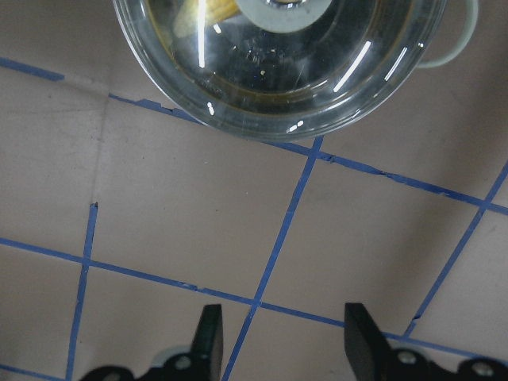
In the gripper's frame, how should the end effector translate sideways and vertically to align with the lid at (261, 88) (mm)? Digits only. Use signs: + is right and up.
(-7, 143)
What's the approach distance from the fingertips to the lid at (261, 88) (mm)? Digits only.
233
